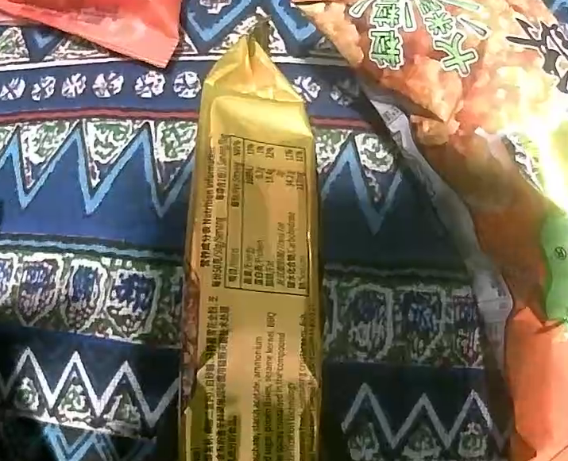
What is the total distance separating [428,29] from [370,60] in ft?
0.058

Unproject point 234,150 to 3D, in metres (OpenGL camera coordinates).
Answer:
(-0.012, 0.019, -0.117)

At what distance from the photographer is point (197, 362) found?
0.318 feet

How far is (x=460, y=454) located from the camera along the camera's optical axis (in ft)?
0.424

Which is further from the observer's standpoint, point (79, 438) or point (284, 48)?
point (284, 48)

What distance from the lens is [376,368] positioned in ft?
0.459

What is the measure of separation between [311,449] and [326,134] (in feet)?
0.341

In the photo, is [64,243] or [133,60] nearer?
[64,243]

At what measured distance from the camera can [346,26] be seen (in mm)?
121

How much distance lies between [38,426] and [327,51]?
6.41 inches

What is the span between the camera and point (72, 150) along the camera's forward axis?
6.41 inches

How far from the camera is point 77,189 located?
0.159 meters

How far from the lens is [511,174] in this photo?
109 mm

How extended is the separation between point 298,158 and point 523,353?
0.077 metres

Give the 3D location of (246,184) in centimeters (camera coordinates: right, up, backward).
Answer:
(-0.9, 1.1, -11.4)

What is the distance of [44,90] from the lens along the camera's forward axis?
6.69 inches

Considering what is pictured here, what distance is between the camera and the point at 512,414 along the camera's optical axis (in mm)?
115

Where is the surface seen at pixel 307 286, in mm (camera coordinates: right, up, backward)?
(5, -13, -110)

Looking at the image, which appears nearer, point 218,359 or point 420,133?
point 218,359

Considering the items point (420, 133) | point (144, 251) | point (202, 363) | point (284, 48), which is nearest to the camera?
point (202, 363)

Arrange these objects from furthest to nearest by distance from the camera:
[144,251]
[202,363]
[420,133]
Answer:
[144,251] > [420,133] > [202,363]

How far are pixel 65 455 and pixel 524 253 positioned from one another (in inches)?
5.72

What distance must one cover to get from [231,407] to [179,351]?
0.052m
